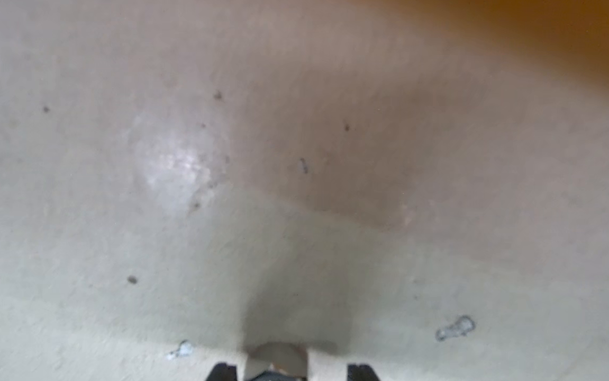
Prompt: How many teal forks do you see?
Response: None that I can see.

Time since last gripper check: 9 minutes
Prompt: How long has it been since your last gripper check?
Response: 9 minutes

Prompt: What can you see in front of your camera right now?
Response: I see a pale, scuffed flat surface with small dark specks and chipped marks, a shiny patch of reflected light, soft shadows, and a blurry orange-brown shape in the top right corner.

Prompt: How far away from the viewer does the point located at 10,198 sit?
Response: 8.8 centimeters

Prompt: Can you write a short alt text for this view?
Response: A close view of a worn, pale surface with scattered specks and soft shadows.

